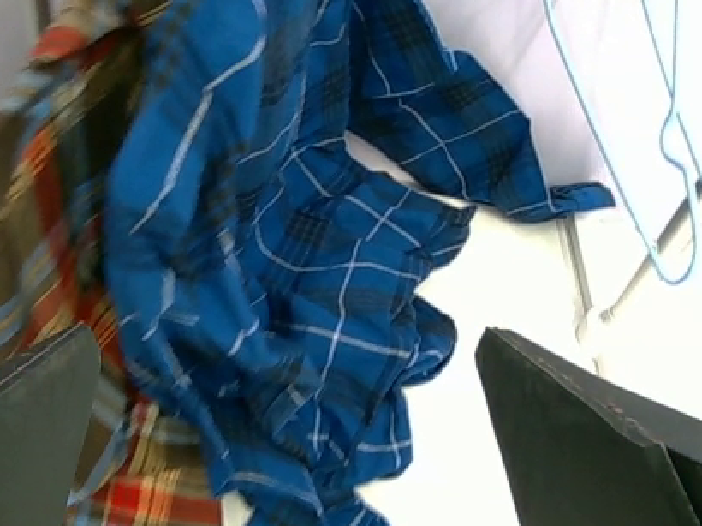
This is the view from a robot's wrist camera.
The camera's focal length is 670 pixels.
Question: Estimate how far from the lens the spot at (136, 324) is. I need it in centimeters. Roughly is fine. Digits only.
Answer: 33

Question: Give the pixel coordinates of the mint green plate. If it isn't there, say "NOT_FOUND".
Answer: NOT_FOUND

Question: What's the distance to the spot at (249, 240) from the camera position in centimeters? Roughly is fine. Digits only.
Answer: 60

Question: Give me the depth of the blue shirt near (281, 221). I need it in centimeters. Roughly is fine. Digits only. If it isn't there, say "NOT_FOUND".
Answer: 65

